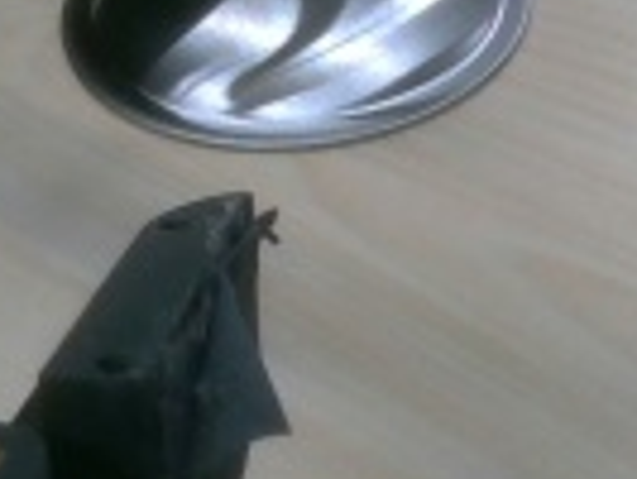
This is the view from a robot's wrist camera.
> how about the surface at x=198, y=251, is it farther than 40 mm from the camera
yes
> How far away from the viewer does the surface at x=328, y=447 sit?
231 mm
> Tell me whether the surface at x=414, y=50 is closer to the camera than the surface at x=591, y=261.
no
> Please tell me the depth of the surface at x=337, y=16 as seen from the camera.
324 mm
